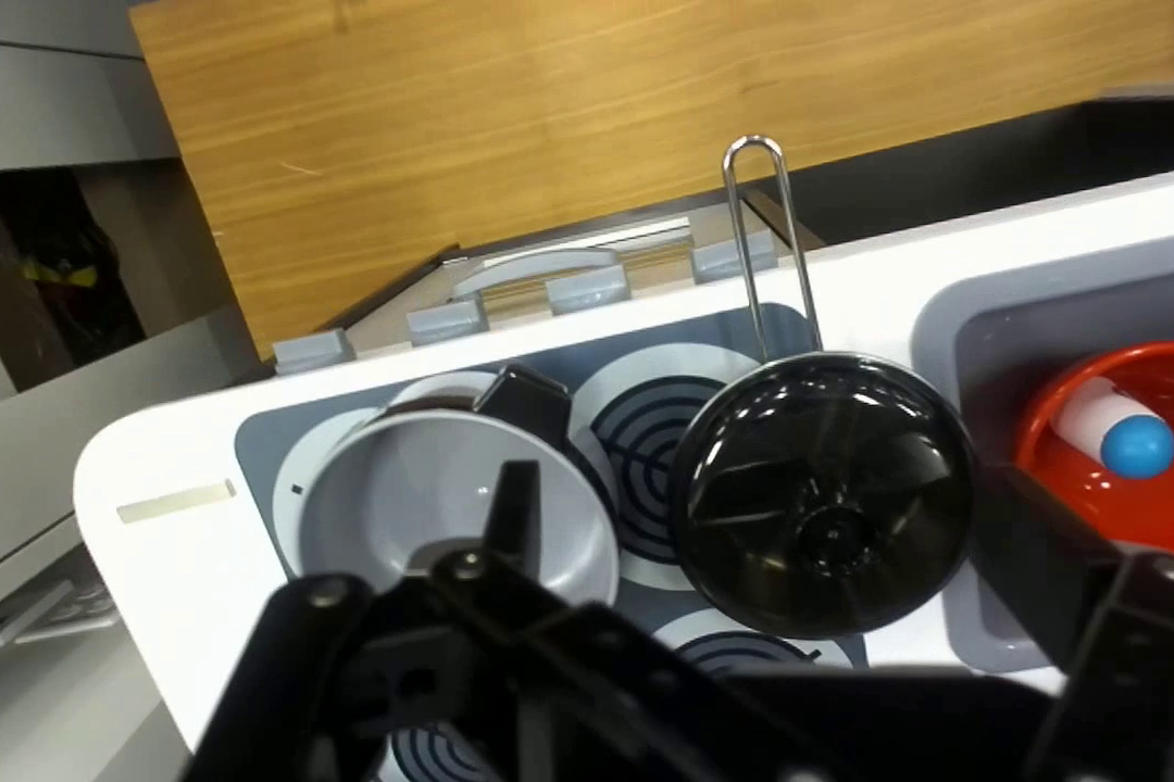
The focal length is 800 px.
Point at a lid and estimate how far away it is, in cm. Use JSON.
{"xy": [822, 492], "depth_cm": 30.9}
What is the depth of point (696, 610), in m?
0.363
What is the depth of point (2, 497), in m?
0.651
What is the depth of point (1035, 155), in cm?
69.0
